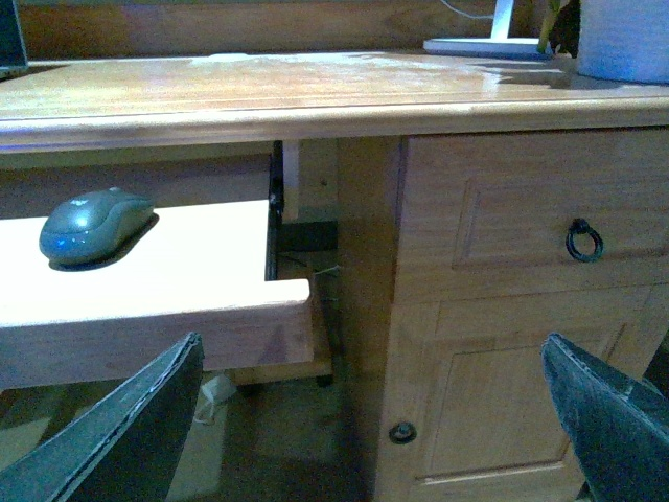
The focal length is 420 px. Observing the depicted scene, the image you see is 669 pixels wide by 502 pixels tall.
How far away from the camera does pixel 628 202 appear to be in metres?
0.43

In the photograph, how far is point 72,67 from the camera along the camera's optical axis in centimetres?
62.3

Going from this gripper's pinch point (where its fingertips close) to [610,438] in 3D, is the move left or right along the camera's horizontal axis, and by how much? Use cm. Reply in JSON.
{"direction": "right", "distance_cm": 4.6}

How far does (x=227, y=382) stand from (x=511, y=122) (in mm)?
987

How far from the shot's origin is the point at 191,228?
12.90 inches

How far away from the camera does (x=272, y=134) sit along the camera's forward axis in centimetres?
34.9

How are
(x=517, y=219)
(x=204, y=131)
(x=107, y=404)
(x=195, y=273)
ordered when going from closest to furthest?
1. (x=107, y=404)
2. (x=195, y=273)
3. (x=204, y=131)
4. (x=517, y=219)

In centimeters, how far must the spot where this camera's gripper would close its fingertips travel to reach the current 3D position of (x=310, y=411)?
100.9

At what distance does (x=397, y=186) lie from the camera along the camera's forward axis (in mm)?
410

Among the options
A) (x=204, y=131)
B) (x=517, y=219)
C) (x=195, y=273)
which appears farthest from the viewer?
(x=517, y=219)

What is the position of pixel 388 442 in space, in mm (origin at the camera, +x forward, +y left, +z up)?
(624, -80, -281)

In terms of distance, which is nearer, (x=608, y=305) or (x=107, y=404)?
(x=107, y=404)

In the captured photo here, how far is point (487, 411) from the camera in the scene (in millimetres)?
607

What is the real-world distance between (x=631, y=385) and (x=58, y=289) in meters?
0.29

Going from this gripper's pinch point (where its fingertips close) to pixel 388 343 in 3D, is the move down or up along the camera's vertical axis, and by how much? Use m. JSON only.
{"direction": "down", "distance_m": 0.086}

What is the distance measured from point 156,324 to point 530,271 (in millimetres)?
407

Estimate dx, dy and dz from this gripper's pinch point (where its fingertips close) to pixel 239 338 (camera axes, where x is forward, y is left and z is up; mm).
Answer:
(128, 60, -23)

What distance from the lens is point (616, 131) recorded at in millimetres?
389

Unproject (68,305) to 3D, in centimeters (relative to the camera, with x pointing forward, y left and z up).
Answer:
(21.6, 13.9, -2.6)

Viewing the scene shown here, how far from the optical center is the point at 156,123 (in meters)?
0.33

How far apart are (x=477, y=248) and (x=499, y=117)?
14.1 centimetres

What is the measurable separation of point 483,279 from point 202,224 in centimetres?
31.3

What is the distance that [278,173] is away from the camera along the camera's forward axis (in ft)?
1.29

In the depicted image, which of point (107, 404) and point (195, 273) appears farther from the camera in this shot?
point (195, 273)

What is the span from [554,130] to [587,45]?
19.7 cm

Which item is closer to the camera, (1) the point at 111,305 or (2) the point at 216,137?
(1) the point at 111,305

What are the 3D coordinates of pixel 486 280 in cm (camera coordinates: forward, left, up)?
(47.4, -17.3, -2.8)
